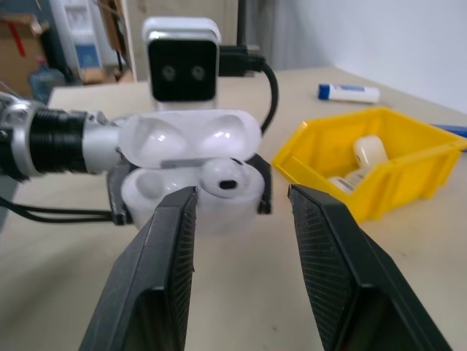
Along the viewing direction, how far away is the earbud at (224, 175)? Somewhere near 4.6 inches.
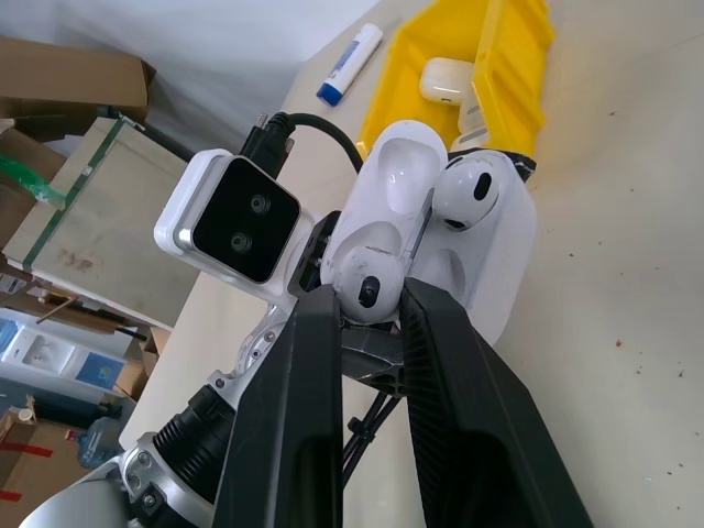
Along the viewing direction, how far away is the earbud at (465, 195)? Somewhere near 4.3 inches.
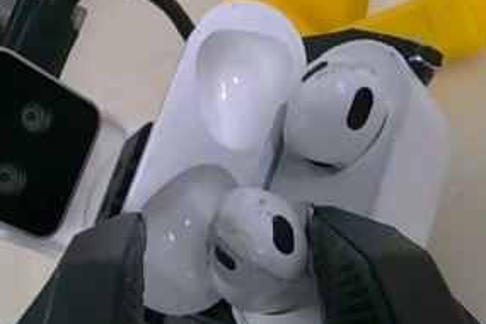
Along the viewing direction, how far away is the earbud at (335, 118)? Somewhere near 4.3 inches.
